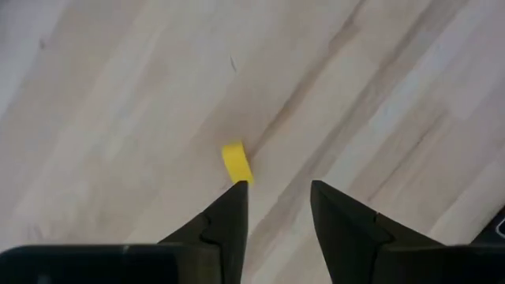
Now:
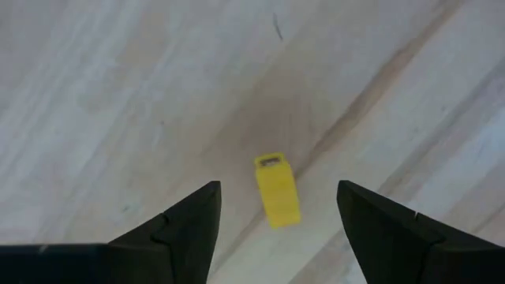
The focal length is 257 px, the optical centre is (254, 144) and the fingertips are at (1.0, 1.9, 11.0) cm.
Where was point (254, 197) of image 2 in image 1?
[222, 172]
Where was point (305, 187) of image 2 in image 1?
[258, 163]
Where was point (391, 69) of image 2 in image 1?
[305, 85]
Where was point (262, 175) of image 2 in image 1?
[227, 158]
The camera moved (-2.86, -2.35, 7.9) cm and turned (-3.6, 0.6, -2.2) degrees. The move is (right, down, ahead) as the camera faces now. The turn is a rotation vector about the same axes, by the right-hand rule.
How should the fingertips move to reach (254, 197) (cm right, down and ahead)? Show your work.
In image 1: (222, 172)
Lens distortion: small
With the camera's turn undone = (222, 172) rotated by (3.6, -0.6, 2.2) degrees = (219, 154)
Disparity in y = 154 - 197 = -43 px
Pixels from centre = 154 - 144 = 10 px
Depth = (focal length × move down - pixels from centre × move ahead) / disparity = (257 × (-2.35) - 10 × 7.9) / (-43) = (-603.95 - 79) / (-43) = -682.95 / (-43) = 15.9 cm
Right of the camera = (x - centre x) × depth / focal length = (254 - 254) × 15.9 / 257 = 0.0 cm
Down from the camera = (y - centre y) × depth / focal length = (197 - 144) × 15.9 / 257 = 3.3 cm
From the fingertips = (right, down, depth) - fingertips = (0.0, 3.3, 15.9) - (1.0, 1.9, 11.0) = (-1.0, 1.4, 4.9) cm
Between the fingers? no
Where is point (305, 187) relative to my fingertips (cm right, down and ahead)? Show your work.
In image 1: (258, 163)
Lens distortion: small
With the camera's turn undone = (258, 163) rotated by (3.6, -0.6, 2.2) degrees = (255, 147)
Disparity in x = 255 - 305 = -50 px
Pixels from centre = 255 - 254 = 1 px
Depth = (focal length × move right - pixels from centre × move ahead) / disparity = (257 × (-2.86) - 1 × 7.9) / (-50) = (-735.02 - 7.9) / (-50) = -742.92 / (-50) = 14.9 cm
Right of the camera = (x - centre x) × depth / focal length = (305 - 254) × 14.9 / 257 = 3.0 cm
Down from the camera = (y - centre y) × depth / focal length = (187 - 144) × 14.9 / 257 = 2.5 cm
From the fingertips = (right, down, depth) - fingertips = (3.0, 2.5, 14.9) - (1.0, 1.9, 11.0) = (2.0, 0.6, 3.9) cm
Between the fingers? no
